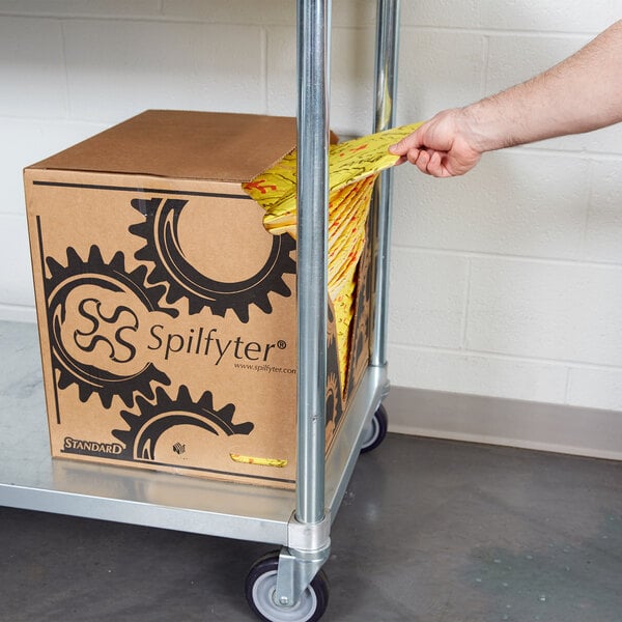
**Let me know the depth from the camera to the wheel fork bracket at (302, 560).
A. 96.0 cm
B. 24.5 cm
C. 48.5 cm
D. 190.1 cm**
D

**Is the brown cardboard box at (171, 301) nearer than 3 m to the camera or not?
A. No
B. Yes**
B

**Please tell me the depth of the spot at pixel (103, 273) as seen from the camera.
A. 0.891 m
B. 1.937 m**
B

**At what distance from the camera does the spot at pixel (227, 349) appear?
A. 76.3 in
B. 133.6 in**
A

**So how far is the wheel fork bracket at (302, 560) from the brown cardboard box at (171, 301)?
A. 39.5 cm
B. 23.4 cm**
A

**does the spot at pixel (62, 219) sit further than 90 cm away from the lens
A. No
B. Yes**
B

